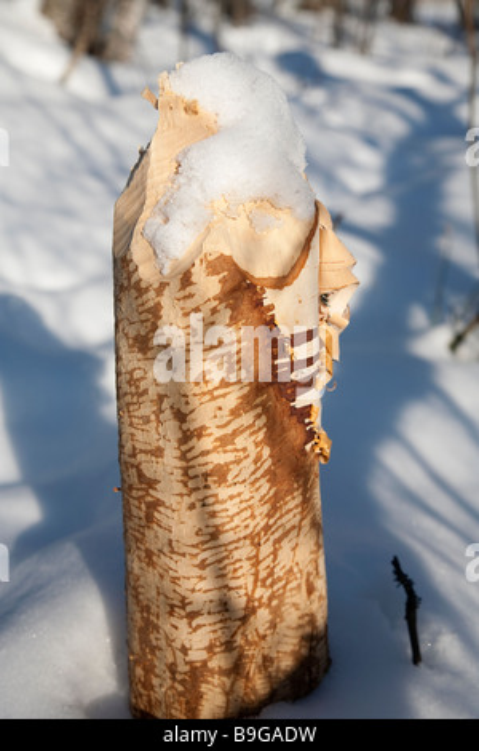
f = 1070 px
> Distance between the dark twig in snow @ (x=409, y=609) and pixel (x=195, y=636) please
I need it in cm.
About 14.4 cm
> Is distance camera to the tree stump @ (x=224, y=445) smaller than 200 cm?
Yes
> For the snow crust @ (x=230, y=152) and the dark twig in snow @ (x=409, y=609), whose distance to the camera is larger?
The dark twig in snow
